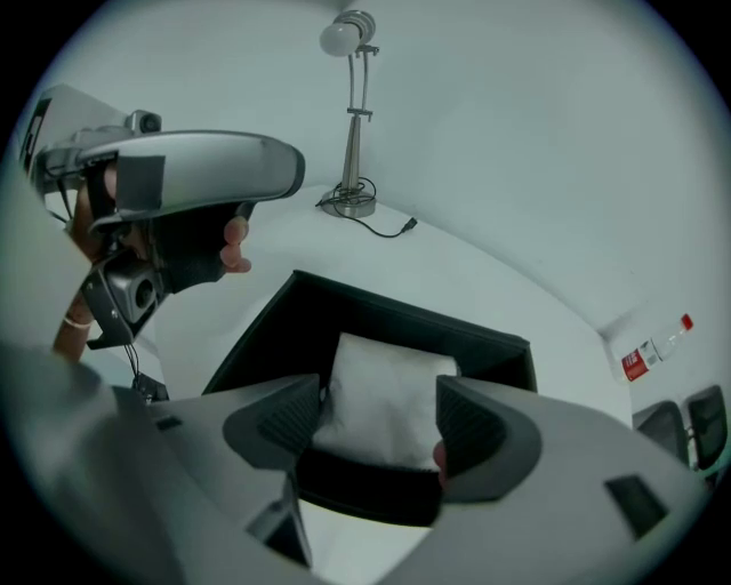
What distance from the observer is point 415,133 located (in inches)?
13.76

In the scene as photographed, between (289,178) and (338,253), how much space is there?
0.818ft

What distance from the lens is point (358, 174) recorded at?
388mm

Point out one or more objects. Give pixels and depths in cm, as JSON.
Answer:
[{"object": "open black box", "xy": [376, 315], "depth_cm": 12.9}, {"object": "white tissues", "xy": [383, 384], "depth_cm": 10.6}]

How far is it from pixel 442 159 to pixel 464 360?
1.509 ft

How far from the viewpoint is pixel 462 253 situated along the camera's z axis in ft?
1.184

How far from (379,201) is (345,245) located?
316mm

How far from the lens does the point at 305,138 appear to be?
46.0 cm

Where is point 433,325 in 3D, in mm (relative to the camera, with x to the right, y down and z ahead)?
(46, 24, 118)

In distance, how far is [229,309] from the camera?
7.96 inches

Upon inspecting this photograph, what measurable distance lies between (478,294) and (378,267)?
0.183 m

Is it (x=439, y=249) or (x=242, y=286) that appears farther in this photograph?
(x=439, y=249)

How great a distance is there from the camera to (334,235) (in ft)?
1.146

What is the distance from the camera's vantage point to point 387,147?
1.381ft

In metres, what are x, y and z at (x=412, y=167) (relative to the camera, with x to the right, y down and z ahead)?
(0.122, -0.345, 0.412)

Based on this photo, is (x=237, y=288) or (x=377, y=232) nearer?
(x=237, y=288)

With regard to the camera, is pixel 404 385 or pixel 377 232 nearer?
pixel 404 385

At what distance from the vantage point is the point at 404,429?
9.0cm
